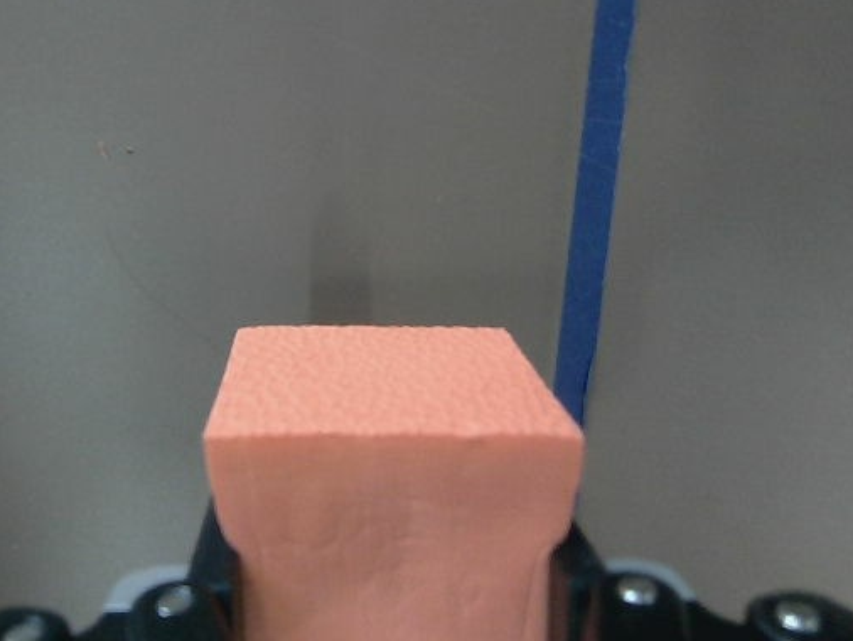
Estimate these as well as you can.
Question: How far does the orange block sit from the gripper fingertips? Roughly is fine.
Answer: Roughly 4 centimeters.

